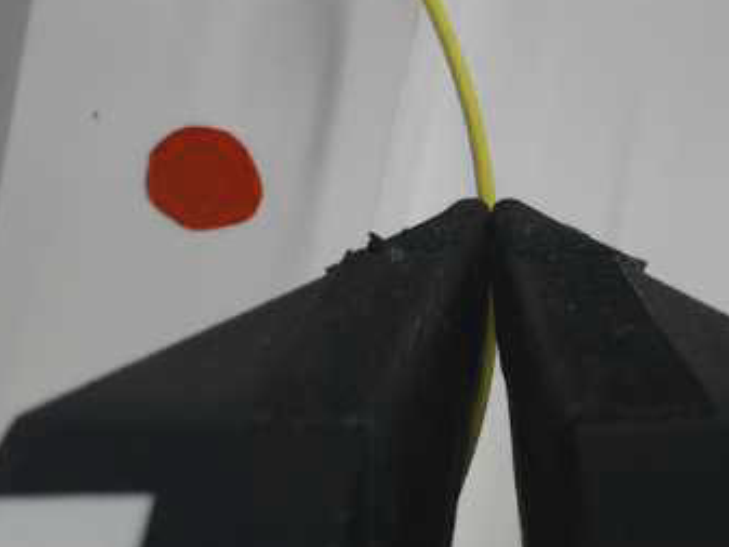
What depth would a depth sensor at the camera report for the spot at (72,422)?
7.8 centimeters.
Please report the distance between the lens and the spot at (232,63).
19.6 centimeters.
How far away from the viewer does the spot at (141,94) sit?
19.7 centimeters.
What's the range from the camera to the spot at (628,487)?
7.2 centimeters.
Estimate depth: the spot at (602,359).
9.3 centimeters.
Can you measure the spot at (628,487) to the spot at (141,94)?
13.8 centimeters.
